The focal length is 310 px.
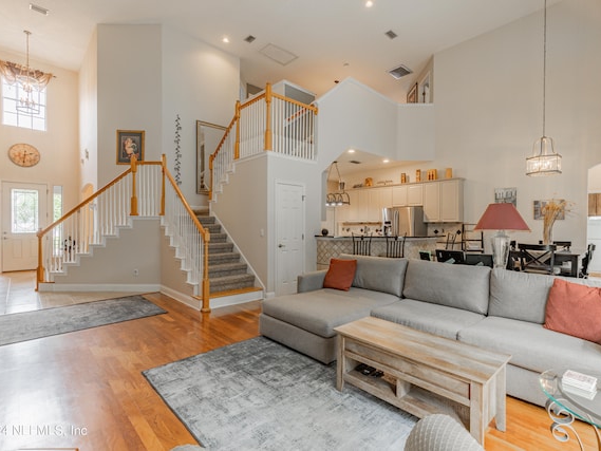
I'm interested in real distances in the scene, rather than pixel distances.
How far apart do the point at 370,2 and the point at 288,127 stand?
3018mm

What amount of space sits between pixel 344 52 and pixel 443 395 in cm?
835

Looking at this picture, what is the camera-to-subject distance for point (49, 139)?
8893mm

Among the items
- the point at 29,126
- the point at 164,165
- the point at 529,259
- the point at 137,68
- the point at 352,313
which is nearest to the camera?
the point at 352,313

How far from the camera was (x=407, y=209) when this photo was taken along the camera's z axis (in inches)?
302

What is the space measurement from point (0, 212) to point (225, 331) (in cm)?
826

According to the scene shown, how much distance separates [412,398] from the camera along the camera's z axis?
210 centimetres

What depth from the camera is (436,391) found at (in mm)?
1896

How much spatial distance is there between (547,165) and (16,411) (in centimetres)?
690

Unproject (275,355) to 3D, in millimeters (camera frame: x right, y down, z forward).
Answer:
(-257, 1335, 3145)

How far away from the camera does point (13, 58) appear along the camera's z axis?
27.3 ft

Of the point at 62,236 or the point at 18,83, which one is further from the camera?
the point at 18,83

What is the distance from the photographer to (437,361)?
1.92 m

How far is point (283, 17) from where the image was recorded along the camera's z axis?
670cm

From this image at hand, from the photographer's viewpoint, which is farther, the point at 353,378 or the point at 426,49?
the point at 426,49

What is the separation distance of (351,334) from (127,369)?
2.14 m

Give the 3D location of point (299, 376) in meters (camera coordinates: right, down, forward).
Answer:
(-0.01, 1.34, 2.71)

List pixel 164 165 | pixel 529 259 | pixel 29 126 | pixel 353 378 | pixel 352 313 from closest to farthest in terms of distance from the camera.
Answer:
pixel 353 378, pixel 352 313, pixel 529 259, pixel 164 165, pixel 29 126

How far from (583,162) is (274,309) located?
21.6 feet

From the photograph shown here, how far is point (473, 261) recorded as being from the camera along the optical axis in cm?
379

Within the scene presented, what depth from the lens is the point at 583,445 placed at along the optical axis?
182cm

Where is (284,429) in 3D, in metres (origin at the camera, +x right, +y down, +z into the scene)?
(-0.10, 1.35, 2.02)
